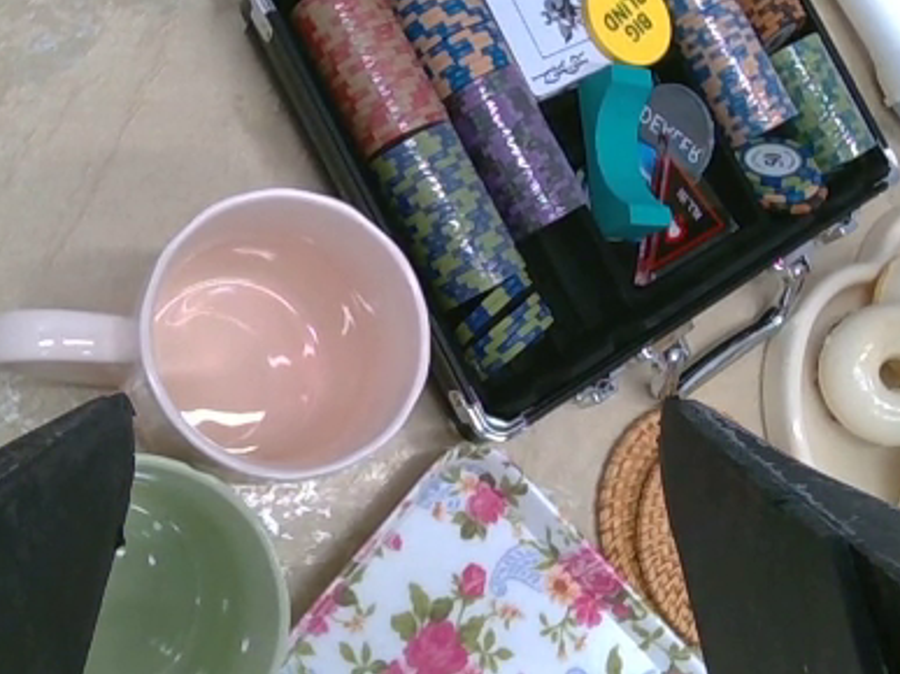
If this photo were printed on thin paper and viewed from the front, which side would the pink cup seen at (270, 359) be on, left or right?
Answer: left
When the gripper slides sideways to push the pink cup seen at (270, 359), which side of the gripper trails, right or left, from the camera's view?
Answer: right
